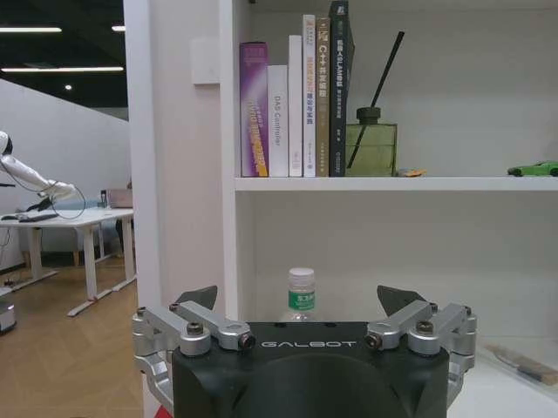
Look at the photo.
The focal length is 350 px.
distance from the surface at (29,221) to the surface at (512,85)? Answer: I'd say 3.23 m.
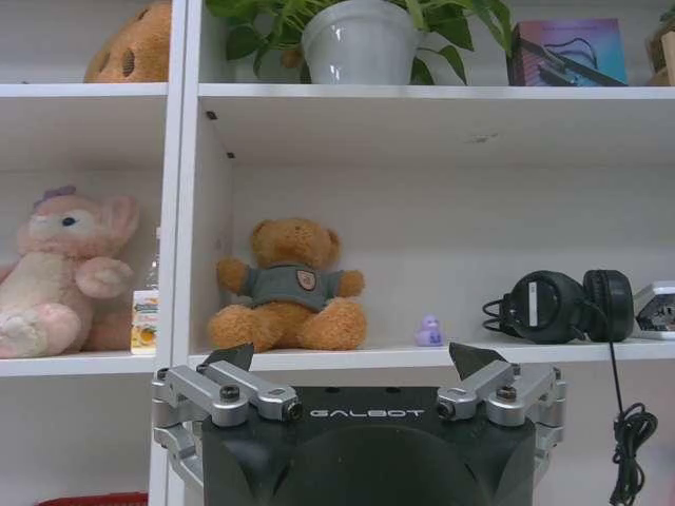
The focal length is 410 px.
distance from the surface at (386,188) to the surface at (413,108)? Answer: I'd say 0.21 m.
